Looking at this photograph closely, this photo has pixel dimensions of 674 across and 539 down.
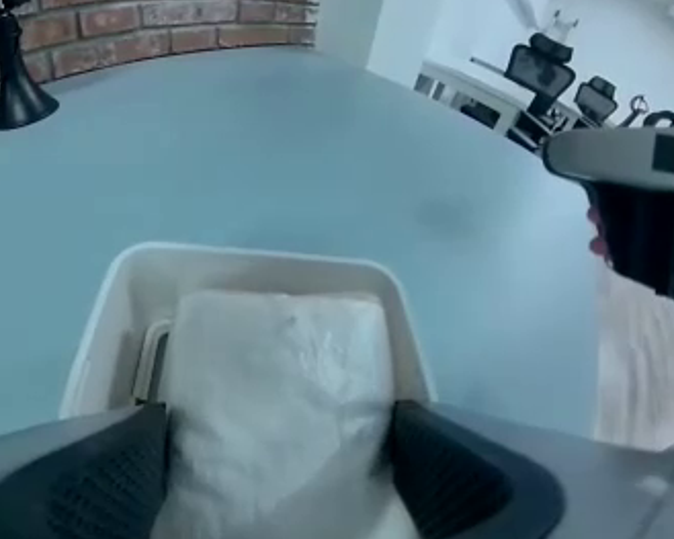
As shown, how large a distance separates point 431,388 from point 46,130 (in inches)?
17.45

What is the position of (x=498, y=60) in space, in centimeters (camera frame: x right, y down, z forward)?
(164.0, -198.4, 255.0)

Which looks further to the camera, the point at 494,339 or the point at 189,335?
the point at 494,339

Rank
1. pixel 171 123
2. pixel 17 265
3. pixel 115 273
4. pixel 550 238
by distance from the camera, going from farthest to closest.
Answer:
1. pixel 550 238
2. pixel 171 123
3. pixel 17 265
4. pixel 115 273

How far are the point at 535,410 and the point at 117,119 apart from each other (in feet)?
1.636

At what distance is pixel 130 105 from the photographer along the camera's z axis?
317mm

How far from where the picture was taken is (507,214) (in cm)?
37.0

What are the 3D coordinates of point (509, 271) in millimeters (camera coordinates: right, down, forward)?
(169, 3, 293)

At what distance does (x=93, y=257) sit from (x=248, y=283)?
5.10 inches

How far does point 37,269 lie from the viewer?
0.151 metres

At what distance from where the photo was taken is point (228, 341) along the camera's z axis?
0.296 ft

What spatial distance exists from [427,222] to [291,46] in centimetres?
72.5

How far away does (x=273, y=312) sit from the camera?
94mm

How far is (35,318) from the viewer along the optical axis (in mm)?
133

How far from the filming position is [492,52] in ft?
7.663

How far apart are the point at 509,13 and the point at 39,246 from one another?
138.35 inches

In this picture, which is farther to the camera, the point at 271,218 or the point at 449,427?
the point at 271,218

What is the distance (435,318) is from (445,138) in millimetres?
379

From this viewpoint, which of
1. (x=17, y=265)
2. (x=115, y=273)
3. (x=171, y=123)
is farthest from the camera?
(x=171, y=123)

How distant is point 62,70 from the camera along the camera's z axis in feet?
1.088

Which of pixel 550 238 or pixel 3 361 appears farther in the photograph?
pixel 550 238

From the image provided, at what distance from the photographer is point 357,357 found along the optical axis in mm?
97

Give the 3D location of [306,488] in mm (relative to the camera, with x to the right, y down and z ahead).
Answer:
(-7, 63, 78)
